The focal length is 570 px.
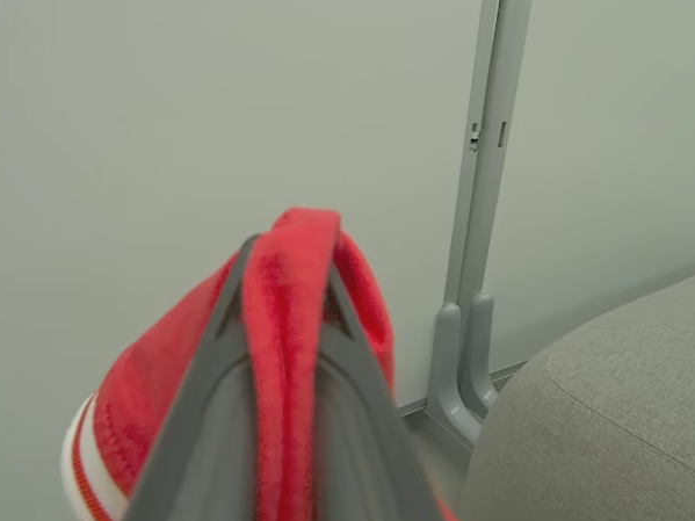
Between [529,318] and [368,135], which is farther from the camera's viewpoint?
[529,318]

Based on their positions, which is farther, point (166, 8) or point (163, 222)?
point (163, 222)

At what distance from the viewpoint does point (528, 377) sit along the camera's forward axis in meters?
0.579

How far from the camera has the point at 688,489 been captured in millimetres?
452

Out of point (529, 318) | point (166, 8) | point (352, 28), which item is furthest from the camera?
point (529, 318)

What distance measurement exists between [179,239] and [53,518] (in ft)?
1.128

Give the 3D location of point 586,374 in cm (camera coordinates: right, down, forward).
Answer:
(21.1, 10.0, 54.6)

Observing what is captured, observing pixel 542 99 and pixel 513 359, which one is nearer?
pixel 542 99

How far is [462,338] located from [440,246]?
0.576ft

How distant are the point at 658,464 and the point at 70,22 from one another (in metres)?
0.577

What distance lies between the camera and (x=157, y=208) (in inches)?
21.15

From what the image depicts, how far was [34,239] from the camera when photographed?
1.570 feet

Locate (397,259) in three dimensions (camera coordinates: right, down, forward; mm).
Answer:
(65, -3, 760)

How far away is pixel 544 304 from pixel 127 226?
708mm

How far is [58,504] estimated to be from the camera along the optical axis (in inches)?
23.53

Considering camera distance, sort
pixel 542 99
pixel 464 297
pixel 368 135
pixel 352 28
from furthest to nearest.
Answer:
pixel 464 297
pixel 542 99
pixel 368 135
pixel 352 28

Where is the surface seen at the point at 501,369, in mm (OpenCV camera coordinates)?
(251, 178, 992)

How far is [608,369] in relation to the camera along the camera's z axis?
0.544 meters

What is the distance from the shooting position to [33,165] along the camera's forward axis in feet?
1.487

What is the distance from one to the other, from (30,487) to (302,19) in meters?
0.562

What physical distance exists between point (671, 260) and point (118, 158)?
3.484ft

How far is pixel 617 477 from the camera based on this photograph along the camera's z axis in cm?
48.2

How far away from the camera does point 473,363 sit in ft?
3.004
